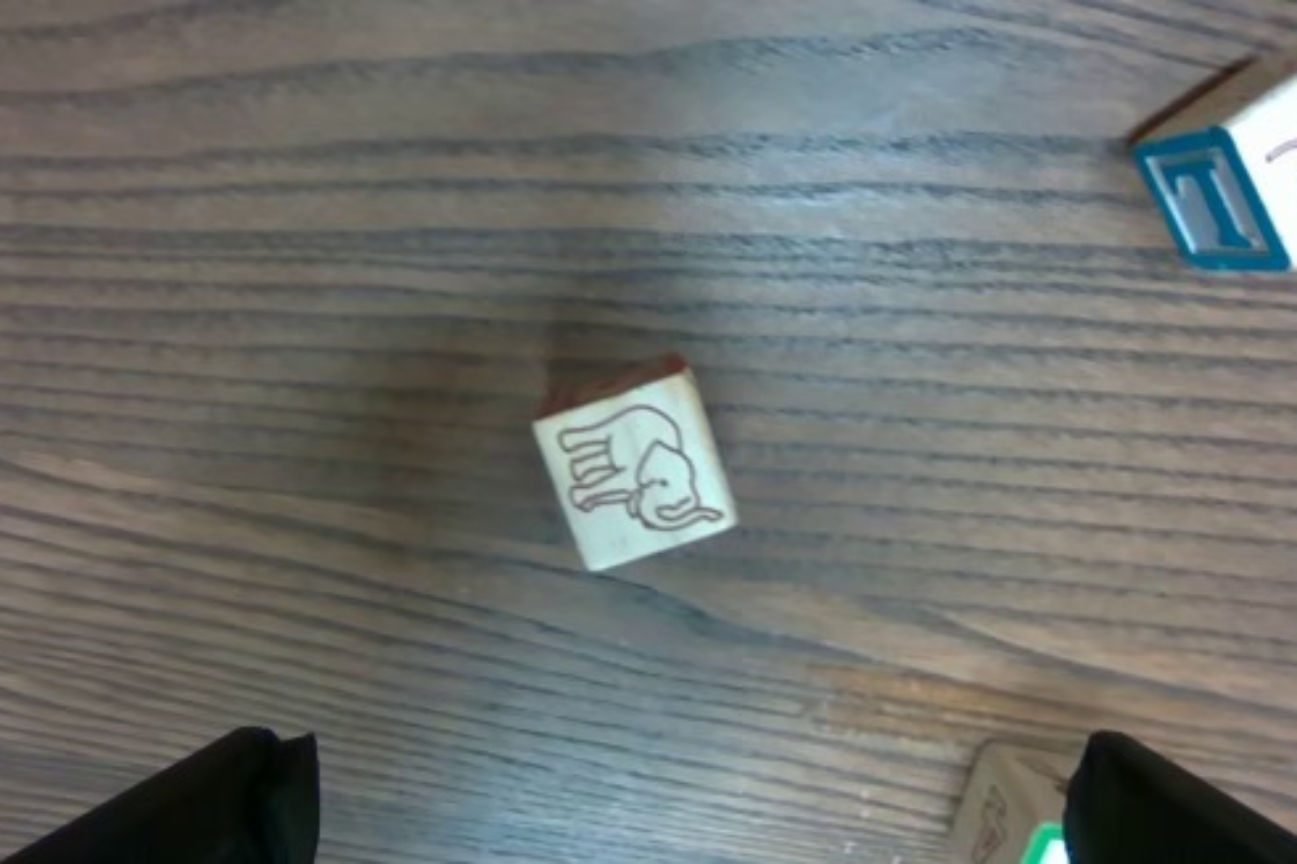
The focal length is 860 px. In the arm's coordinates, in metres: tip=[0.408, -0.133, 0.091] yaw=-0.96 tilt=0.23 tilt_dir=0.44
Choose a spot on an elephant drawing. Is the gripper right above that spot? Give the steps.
Elephant drawing: at (632, 466)
Spot straight below the gripper: (640, 533)
Offset right in the image ≈ -0.002 m
Offset up in the image ≈ 0.022 m
Image right, in the arm's axes = (cos(yaw), sin(yaw)) = (cos(-0.96), sin(-0.96)) = (0.574, -0.819)
Image up, in the arm's axes = (-sin(yaw), cos(yaw)) = (0.819, 0.574)
Move = offset right × image right + offset up × image up = -0.002 × (0.574, -0.819) + 0.022 × (0.819, 0.574) = (0.017, 0.014) m
New position = tip + move = (0.408, -0.133) + (0.017, 0.014) = (0.425, -0.119) m
Length of the move = √(0.017² + 0.014²) = 0.022 m
Lined up (within 0.02 m)? 0.022 ≥ 0.02, so no
